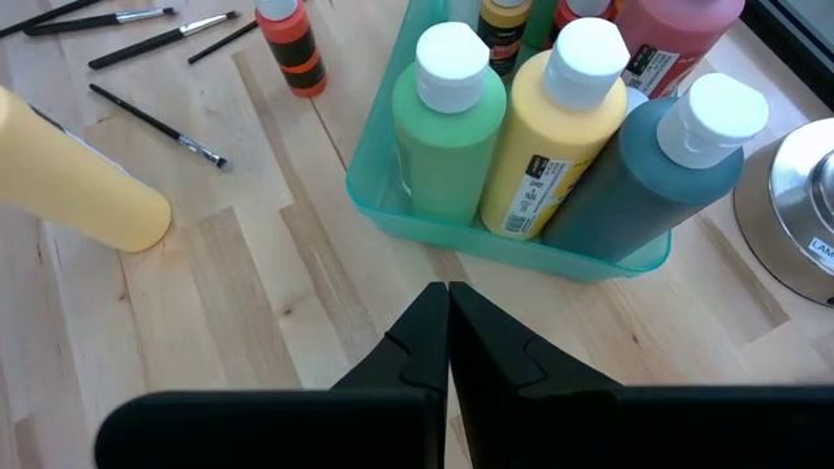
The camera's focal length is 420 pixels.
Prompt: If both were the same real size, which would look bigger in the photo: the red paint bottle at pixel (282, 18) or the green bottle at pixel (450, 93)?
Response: The green bottle

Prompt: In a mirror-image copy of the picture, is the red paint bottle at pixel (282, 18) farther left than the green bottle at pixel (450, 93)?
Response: No

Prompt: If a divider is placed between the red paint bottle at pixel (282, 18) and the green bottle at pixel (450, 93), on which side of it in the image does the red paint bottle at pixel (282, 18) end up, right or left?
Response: Left

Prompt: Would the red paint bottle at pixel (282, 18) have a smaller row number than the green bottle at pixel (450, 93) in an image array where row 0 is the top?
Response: Yes

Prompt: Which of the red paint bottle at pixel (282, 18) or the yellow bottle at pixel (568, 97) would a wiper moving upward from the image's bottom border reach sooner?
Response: The yellow bottle

